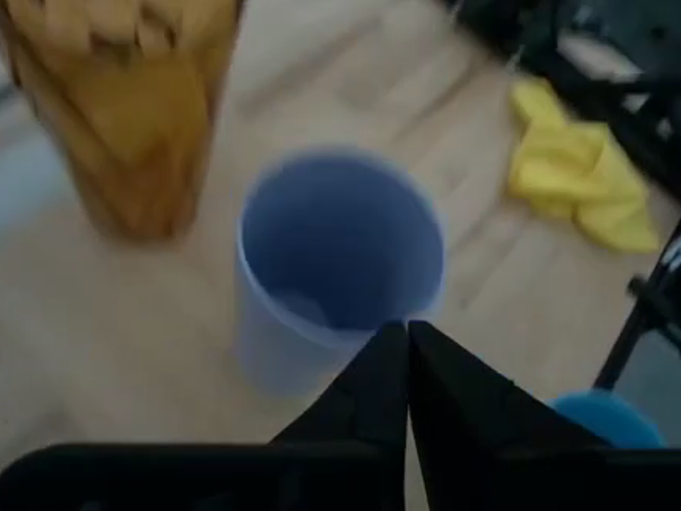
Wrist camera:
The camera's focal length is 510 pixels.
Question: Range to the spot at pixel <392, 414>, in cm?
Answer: About 6.5 centimeters.

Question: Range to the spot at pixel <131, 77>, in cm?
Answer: About 17.2 centimeters.

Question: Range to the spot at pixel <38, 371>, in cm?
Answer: About 25.2 centimeters.

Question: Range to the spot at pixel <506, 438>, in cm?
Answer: About 5.8 centimeters.

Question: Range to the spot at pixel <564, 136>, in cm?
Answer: About 59.1 centimeters.

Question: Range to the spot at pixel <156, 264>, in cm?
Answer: About 29.0 centimeters.

